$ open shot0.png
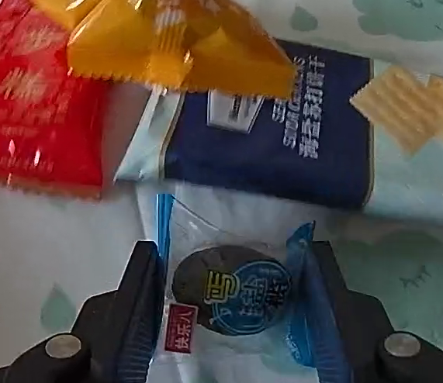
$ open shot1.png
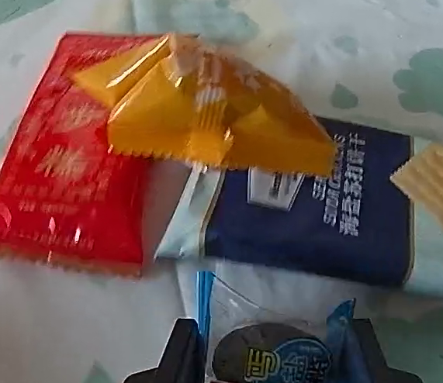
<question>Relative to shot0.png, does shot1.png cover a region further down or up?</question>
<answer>up</answer>
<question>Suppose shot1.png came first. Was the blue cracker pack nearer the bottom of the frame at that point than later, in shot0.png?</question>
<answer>yes</answer>
